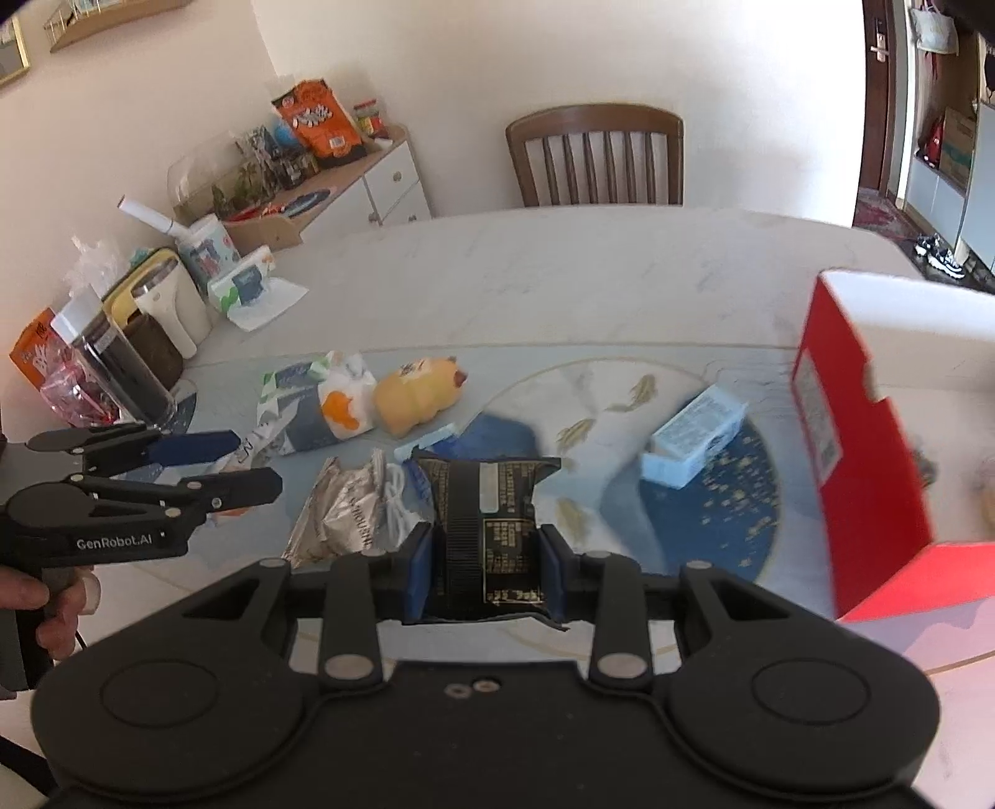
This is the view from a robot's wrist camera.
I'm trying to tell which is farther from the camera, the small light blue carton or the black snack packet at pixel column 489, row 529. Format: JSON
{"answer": "small light blue carton"}
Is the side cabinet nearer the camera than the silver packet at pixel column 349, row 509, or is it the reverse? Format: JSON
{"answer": "silver packet"}
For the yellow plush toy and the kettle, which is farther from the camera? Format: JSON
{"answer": "kettle"}
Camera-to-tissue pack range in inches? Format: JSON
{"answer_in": 14.7}
